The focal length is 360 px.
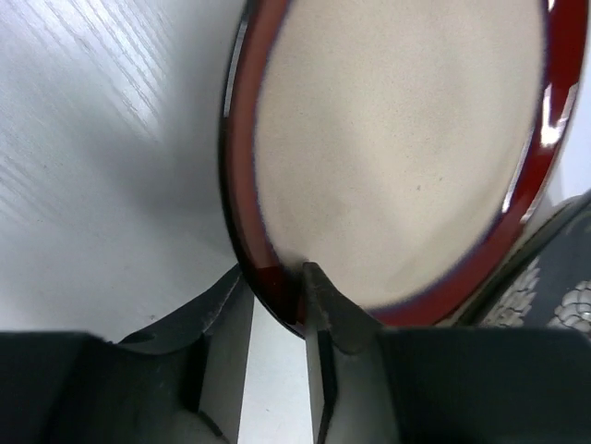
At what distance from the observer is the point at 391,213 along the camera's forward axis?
18.9 centimetres

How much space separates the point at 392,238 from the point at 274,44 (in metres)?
0.113

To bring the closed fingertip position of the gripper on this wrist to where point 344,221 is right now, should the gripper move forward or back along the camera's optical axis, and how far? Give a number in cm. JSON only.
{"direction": "forward", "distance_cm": 2.5}

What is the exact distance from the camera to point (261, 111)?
13.8 cm

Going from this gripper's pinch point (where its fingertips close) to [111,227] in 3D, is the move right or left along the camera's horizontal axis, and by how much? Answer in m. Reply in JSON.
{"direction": "left", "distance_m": 0.065}

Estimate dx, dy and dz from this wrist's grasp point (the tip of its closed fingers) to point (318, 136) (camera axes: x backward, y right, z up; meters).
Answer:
(-0.003, 0.017, 0.056)

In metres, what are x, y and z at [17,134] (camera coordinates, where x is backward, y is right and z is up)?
(-0.116, -0.090, 0.030)

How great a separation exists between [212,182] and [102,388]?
0.122 m

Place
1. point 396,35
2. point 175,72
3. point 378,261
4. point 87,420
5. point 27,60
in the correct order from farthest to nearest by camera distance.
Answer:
point 378,261
point 396,35
point 175,72
point 27,60
point 87,420

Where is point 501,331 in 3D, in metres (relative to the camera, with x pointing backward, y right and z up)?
(-0.034, 0.020, -0.010)

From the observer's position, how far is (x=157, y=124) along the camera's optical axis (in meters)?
0.136

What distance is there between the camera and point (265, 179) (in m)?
0.147

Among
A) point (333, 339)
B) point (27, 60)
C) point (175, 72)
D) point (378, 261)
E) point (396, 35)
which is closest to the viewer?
point (333, 339)

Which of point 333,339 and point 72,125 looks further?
point 72,125

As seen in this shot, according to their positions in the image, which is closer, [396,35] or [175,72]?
[175,72]

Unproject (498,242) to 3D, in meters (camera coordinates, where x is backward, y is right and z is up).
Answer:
(-0.228, 0.132, -0.010)

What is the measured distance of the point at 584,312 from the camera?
12.42 inches

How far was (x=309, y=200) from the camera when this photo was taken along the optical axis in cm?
16.0

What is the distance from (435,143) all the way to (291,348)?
0.451 feet

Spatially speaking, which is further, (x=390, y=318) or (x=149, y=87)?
(x=390, y=318)

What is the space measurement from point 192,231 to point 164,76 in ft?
0.205

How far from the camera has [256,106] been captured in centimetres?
13.6

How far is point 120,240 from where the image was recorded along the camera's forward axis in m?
0.143

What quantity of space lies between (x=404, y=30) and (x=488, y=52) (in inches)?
2.47

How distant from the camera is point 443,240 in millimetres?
215

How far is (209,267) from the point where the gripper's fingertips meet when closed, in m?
0.036

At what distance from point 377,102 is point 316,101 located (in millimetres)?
32
